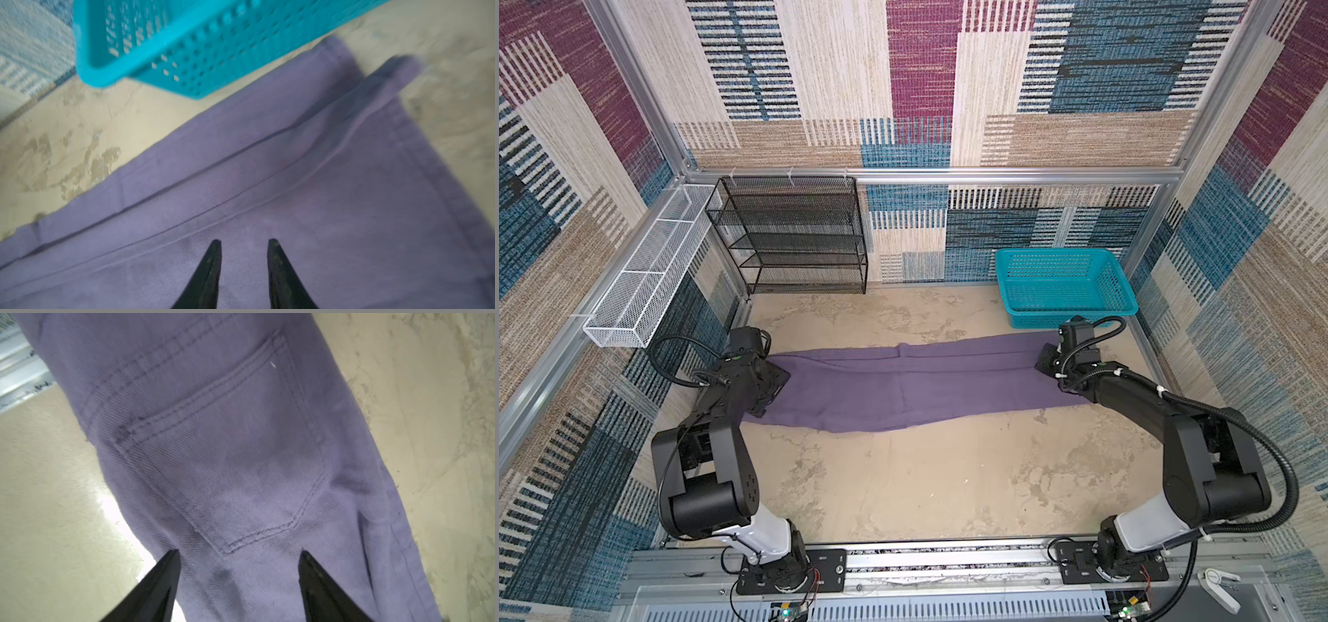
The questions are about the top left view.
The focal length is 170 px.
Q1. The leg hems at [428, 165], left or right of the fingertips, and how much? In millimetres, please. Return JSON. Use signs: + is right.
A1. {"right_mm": 147}

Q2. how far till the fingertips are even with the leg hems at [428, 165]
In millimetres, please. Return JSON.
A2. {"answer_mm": 55}

